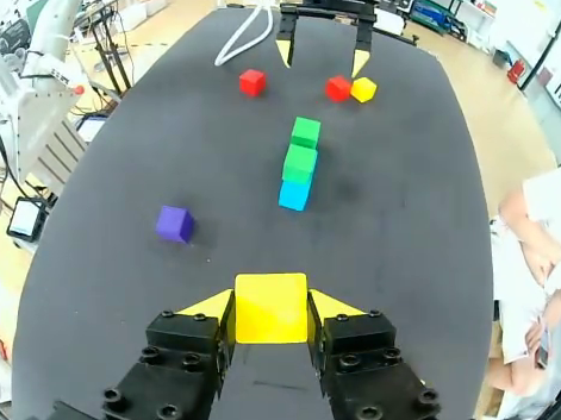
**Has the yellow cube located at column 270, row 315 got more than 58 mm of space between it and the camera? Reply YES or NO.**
YES

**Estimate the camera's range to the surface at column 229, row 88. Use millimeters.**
386 mm

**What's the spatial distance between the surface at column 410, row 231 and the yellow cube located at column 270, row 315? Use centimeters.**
25.8 cm

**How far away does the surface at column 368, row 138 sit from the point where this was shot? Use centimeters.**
35.8 cm

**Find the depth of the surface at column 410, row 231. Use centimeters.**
29.7 cm

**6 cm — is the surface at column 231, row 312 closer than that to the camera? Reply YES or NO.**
NO

